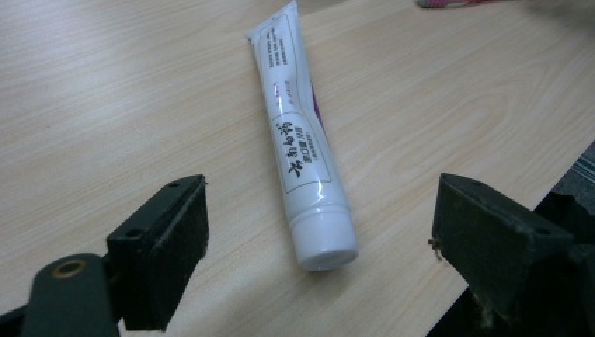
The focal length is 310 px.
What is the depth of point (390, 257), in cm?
15.0
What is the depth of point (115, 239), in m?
0.061
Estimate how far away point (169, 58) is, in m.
0.223
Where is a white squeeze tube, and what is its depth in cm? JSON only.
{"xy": [316, 205], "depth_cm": 13.2}
